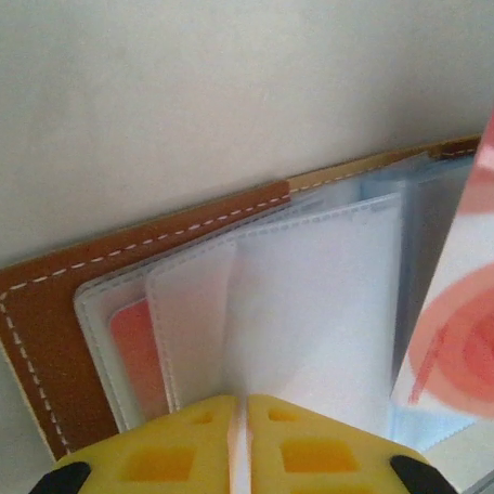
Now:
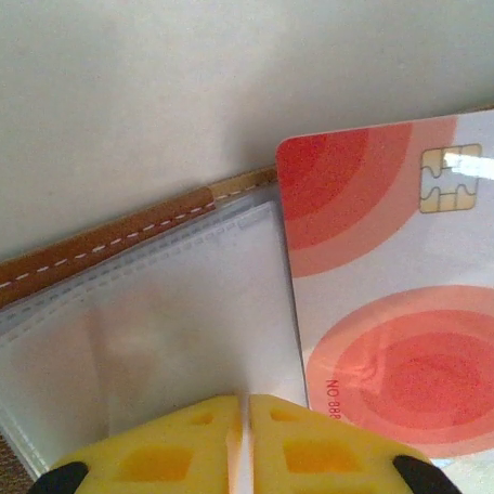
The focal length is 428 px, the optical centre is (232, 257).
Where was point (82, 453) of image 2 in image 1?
on the gripper
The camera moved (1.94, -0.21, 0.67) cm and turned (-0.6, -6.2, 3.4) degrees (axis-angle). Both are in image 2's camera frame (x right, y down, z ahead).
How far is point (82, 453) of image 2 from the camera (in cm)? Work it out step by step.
Same point in image 1: it moves with the camera, so can't triangulate
Depth by eye ≈ 6.7 cm
